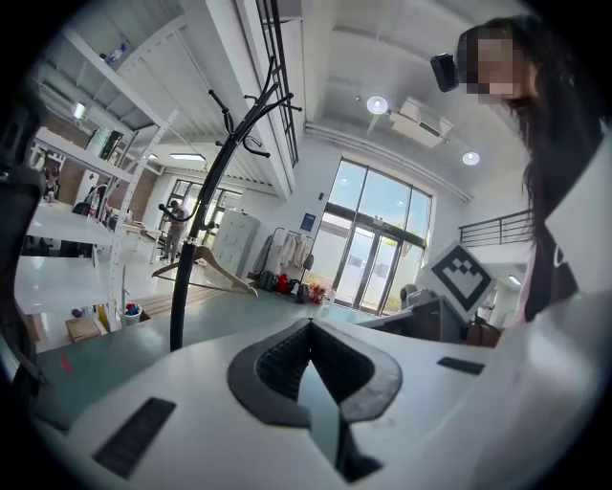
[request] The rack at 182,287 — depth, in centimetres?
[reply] I'd estimate 38.8 centimetres.
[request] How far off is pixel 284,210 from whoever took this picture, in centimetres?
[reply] Close to 382.2 centimetres.
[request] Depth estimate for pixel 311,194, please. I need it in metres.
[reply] I'd estimate 3.856 metres.
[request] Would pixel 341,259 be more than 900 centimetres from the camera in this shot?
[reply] No.
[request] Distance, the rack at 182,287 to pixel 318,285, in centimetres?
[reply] Just about 336.0 centimetres.
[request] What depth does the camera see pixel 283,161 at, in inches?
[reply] Somewhere near 102.9 inches.
